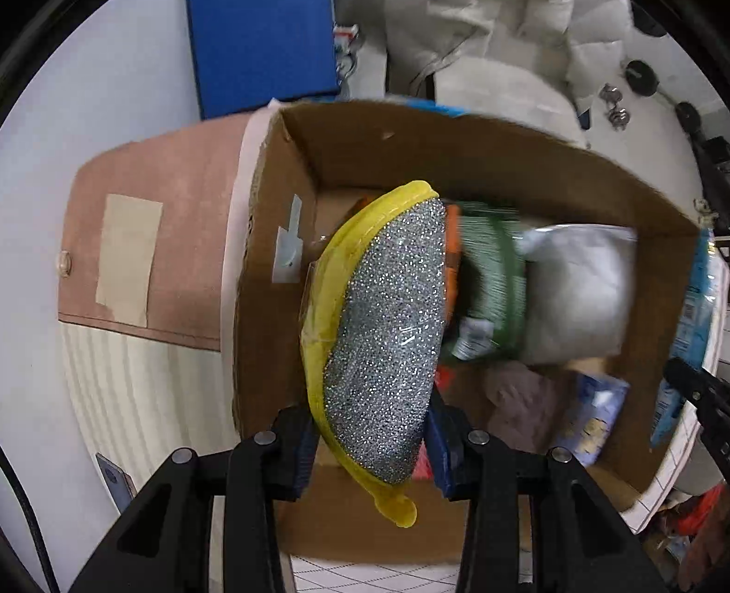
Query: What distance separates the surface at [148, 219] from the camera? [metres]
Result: I'd estimate 0.211 m.
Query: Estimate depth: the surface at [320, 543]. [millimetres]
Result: I'd estimate 127 mm.
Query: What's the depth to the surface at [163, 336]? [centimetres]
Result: 22.1 cm from the camera.
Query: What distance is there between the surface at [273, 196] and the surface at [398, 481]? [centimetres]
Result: ~13.5 cm
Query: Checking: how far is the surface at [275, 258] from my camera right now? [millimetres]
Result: About 138 mm from the camera.
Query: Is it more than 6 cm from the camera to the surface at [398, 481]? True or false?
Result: True
